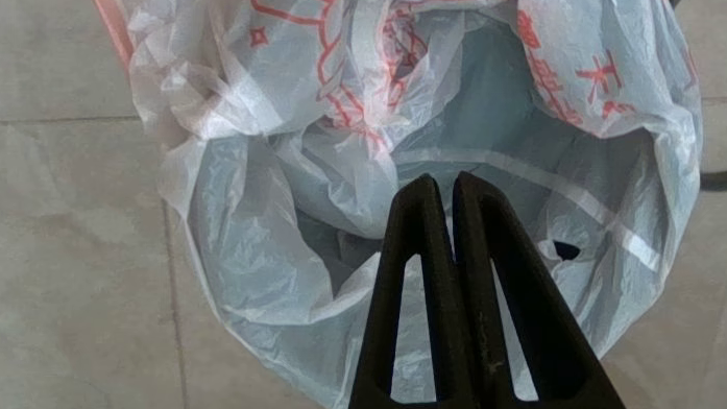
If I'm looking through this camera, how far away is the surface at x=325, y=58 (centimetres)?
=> The surface at x=325, y=58 lies at roughly 27.4 centimetres from the camera.
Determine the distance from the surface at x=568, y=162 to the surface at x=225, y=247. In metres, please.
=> The 3D distance between the surface at x=568, y=162 and the surface at x=225, y=247 comes to 0.223 metres.
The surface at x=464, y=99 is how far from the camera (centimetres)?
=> The estimated depth of the surface at x=464, y=99 from the camera is 42.8 centimetres.
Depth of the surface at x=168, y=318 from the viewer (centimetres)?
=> The distance between the lens and the surface at x=168, y=318 is 60.6 centimetres.
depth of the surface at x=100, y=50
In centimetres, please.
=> From where the picture was taken, the surface at x=100, y=50 is about 51.6 centimetres away.
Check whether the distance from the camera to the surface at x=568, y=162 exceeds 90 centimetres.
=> no
